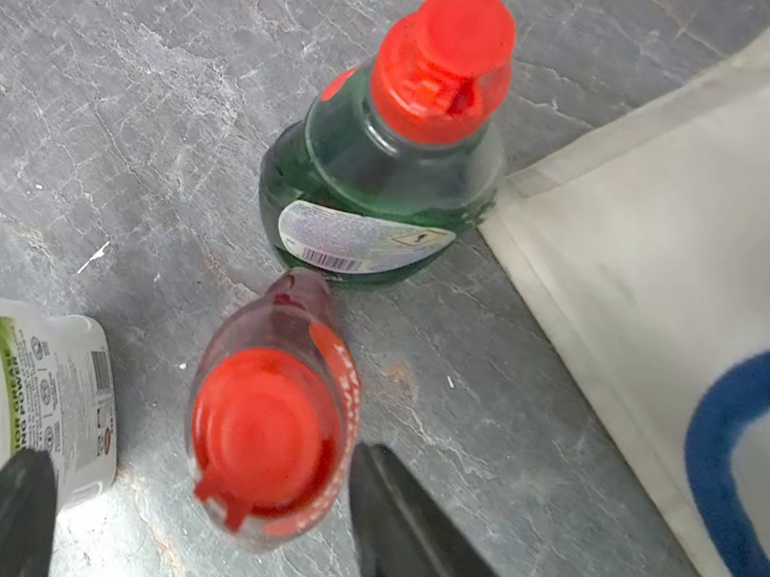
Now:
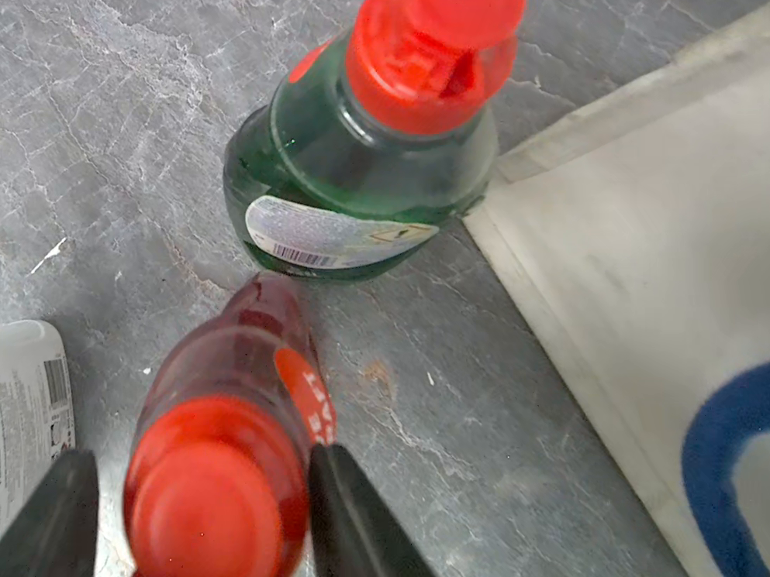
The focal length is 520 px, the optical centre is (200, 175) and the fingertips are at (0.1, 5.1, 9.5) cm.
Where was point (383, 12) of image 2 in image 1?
[401, 44]
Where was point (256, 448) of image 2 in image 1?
[301, 383]
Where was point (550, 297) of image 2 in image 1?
[565, 305]
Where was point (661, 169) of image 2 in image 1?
[661, 184]
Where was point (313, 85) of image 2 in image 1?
[343, 103]
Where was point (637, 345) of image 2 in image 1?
[644, 348]
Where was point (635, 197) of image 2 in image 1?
[639, 210]
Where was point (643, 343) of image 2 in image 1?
[651, 347]
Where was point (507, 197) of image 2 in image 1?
[523, 211]
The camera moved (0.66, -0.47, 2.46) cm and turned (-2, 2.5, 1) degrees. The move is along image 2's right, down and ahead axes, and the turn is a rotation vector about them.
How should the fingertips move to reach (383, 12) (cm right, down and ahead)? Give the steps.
In image 1: (401, 44)
Lens distortion: small, but non-square pixels can throw off triangulation
Depth ≈ 9.7 cm
Right of the camera ≈ 3.4 cm
Down from the camera ≈ -2.8 cm
From the fingertips = (right, down, depth) - fingertips = (3.4, -2.8, 9.7) - (0.1, 5.1, 9.5) = (3.3, -7.9, 0.2) cm
If I closed now, would that point be between the fingertips? no
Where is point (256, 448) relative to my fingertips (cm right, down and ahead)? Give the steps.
In image 1: (301, 383)
Lens distortion: small
Corrected for the turn = (301, 383) rotated by (2, -2.5, -1) degrees = (280, 359)
Parallax in y = 359 - 448 = -89 px
Pixels from centre = 359 - 175 = 184 px
Depth = (focal length * move down - pixels from centre * move ahead) / parallax = (520 * (-0.47) - 184 * 2.46) / (-89) = (-244.4 - 452.64) / (-89) = -697.04 / (-89) = 7.8 cm
Right of the camera ≈ 0.8 cm
Down from the camera ≈ 3.8 cm
From the fingertips = (right, down, depth) - fingertips = (0.8, 3.8, 7.8) - (0.1, 5.1, 9.5) = (0.7, -1.3, -1.7) cm
If I closed now, would that point be between the fingertips? no
